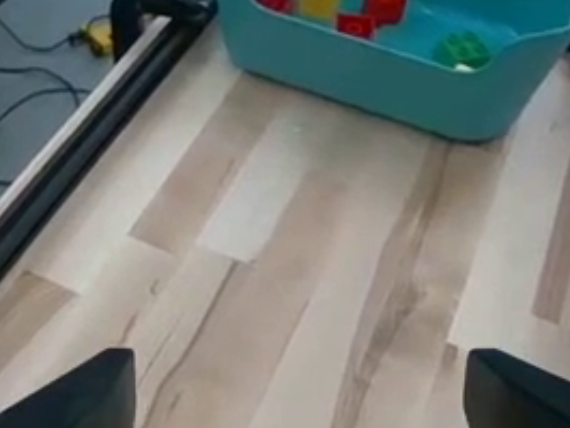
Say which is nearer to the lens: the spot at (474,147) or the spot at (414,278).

the spot at (414,278)

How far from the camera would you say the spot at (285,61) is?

54 cm

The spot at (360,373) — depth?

42 cm

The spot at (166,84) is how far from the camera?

56 cm

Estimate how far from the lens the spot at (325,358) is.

42 cm

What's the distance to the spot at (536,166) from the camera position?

54 cm

